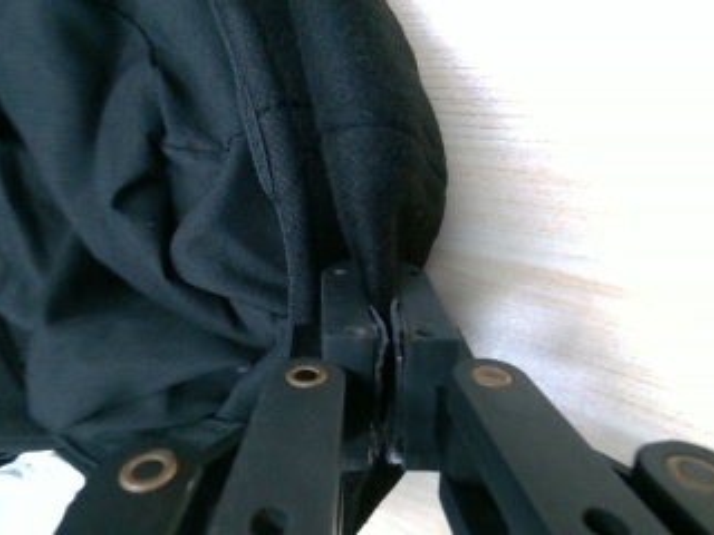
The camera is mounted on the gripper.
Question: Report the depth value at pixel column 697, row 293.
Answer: Approximately 4.7in

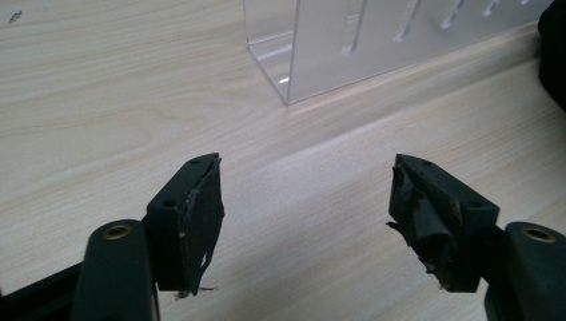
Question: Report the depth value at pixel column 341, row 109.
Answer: Approximately 7.4in

